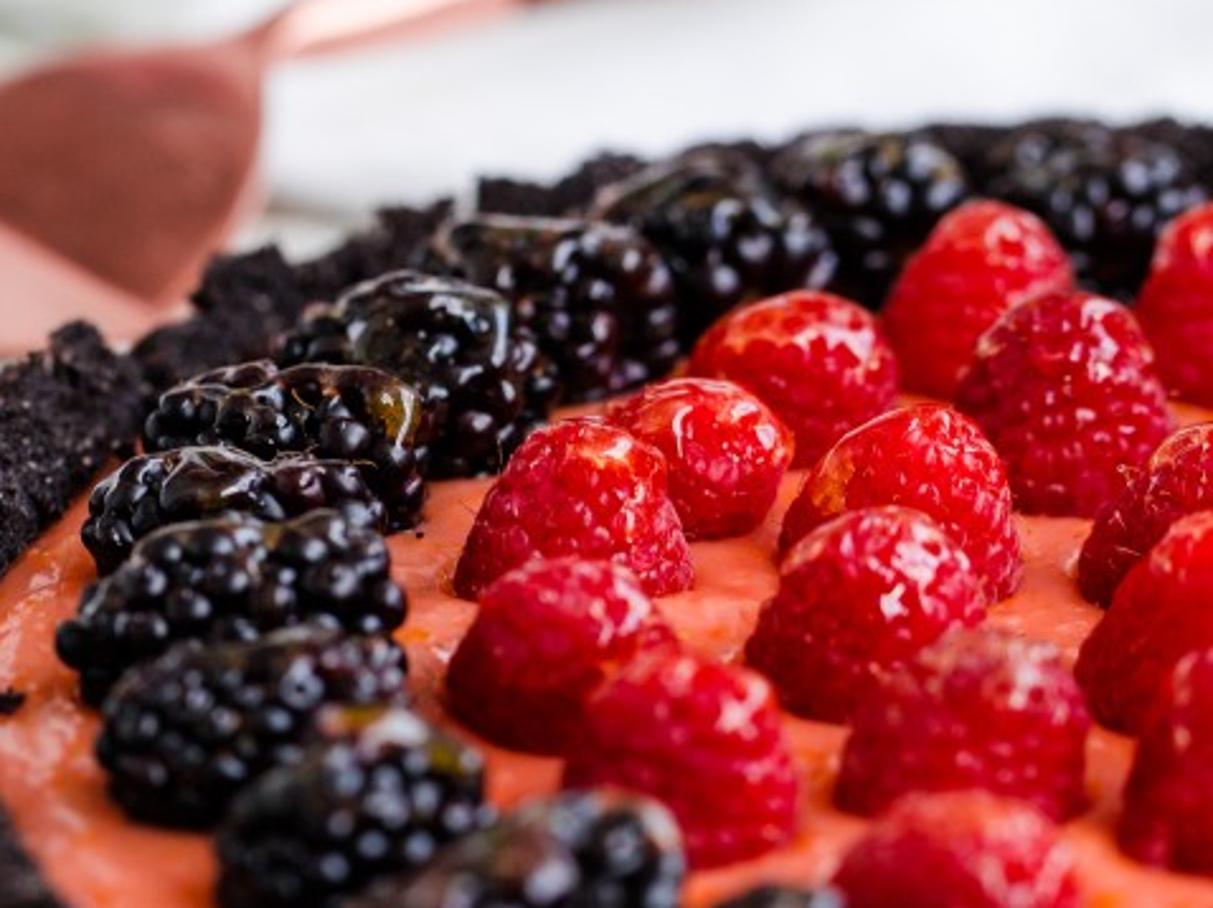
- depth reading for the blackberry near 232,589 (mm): 326
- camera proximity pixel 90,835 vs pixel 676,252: pixel 90,835
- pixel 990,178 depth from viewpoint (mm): 428
